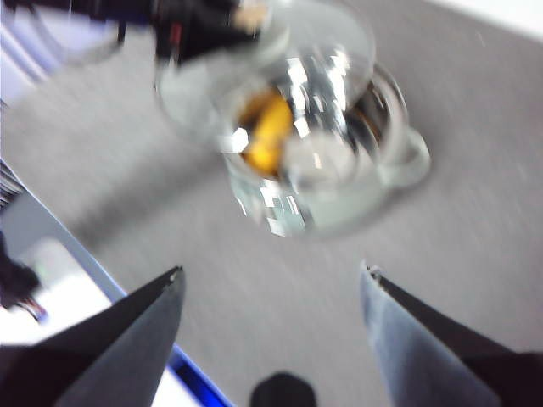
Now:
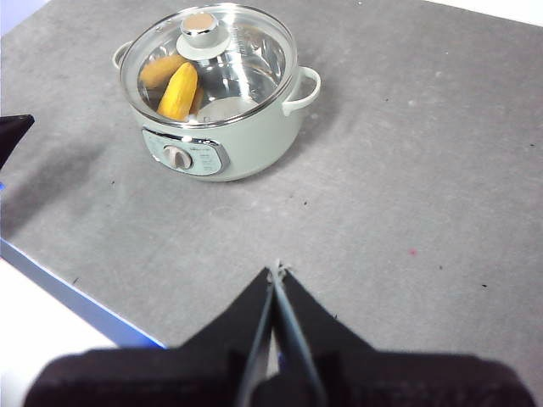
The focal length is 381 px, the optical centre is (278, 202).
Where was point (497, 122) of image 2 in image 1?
out of view
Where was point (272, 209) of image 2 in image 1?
[348, 272]
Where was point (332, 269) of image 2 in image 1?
hidden
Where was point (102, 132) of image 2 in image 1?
[191, 153]
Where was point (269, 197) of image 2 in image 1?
[347, 257]
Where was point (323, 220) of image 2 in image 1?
hidden
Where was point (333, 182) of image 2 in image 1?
[419, 254]
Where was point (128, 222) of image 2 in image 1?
[204, 256]
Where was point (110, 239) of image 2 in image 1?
[186, 271]
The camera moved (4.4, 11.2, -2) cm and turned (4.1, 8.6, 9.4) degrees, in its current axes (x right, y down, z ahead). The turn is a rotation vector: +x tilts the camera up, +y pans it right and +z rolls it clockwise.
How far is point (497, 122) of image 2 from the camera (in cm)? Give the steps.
Same point in image 1: out of view, so can't triangulate
Depth ≈ 59.2 cm
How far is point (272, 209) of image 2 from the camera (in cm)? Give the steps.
Same point in image 1: (348, 272)
Lens distortion: small
With the camera's turn undone = (348, 272) rotated by (-4.1, -8.6, -9.4) degrees = (303, 291)
Disparity in y = 291 - 209 = 82 px
Pixels from centre = 291 - 202 = 89 px
Depth = (focal length × move down - pixels from centre × move ahead) / disparity = (381 × 11.2 - 89 × (-2)) / 82 = (4267.2 - (-178)) / 82 = 4445.2 / 82 = 54.2 cm
